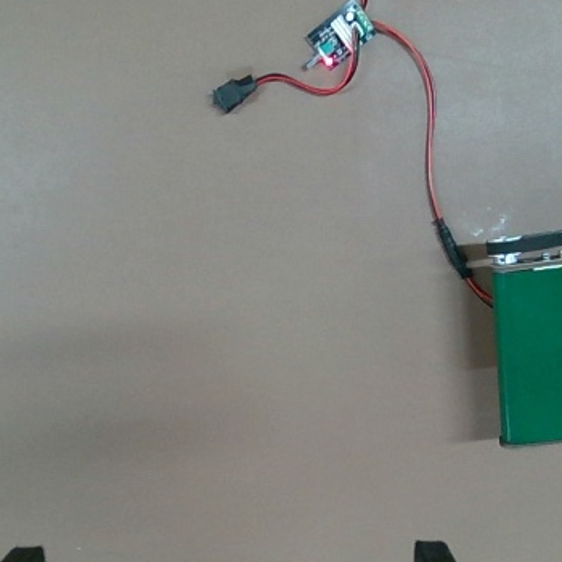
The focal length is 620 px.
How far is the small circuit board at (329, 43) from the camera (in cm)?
50.4
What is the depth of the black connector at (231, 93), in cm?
52.4
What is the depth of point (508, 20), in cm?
52.4
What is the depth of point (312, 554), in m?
0.626
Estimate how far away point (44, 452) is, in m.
0.612
